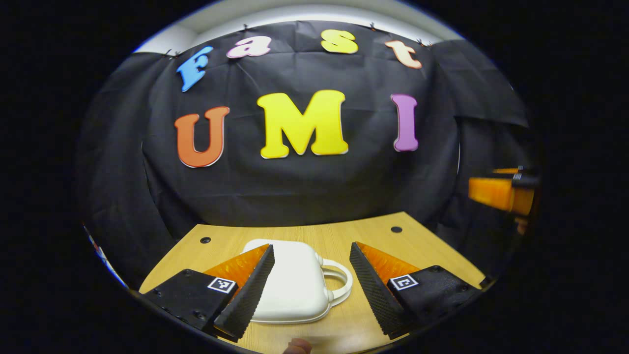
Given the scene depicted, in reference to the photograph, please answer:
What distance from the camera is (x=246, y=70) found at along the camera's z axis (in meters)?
0.413

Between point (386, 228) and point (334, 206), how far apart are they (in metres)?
0.259

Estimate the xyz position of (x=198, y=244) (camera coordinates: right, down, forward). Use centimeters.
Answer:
(-48.9, 31.6, 46.4)

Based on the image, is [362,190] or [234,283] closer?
[234,283]

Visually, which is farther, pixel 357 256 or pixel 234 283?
pixel 357 256

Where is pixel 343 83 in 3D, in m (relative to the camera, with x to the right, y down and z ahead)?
(0.111, -0.404, 0.473)

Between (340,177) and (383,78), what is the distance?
505 mm

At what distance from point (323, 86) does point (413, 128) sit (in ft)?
1.348

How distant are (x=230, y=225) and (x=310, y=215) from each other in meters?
0.378

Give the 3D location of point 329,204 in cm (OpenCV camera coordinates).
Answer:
(6.3, 11.9, 60.9)

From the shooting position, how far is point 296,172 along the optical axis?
0.570m

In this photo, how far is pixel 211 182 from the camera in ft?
1.826

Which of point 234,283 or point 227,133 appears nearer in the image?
point 234,283

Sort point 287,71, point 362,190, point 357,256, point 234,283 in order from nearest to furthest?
1. point 234,283
2. point 357,256
3. point 287,71
4. point 362,190

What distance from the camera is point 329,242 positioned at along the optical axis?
1.782ft

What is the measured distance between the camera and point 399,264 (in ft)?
0.282

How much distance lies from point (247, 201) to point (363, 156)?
1.644 ft

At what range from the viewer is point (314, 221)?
0.627 metres

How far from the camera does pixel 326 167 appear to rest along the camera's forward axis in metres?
0.571

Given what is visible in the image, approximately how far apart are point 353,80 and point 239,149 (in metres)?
0.529

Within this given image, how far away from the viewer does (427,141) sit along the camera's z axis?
544 millimetres

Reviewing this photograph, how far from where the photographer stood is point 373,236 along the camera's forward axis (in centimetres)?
55.5

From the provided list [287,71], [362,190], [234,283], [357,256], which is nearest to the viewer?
[234,283]
